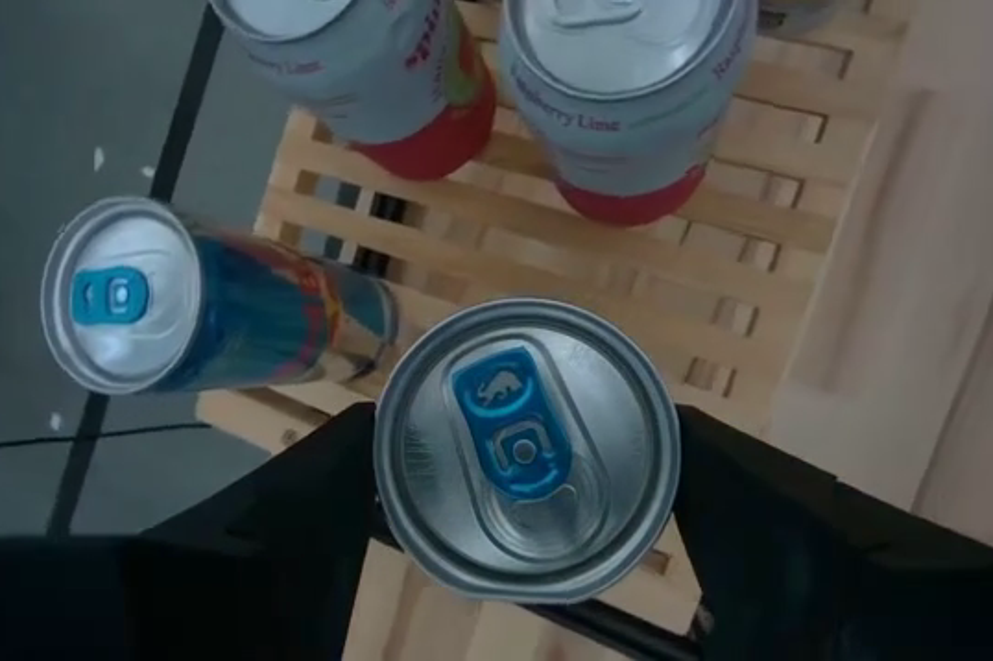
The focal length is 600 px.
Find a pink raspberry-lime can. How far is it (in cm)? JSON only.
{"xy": [619, 63], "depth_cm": 14.2}
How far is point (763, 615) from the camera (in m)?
0.076
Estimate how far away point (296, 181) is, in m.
0.297
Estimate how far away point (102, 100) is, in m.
1.626
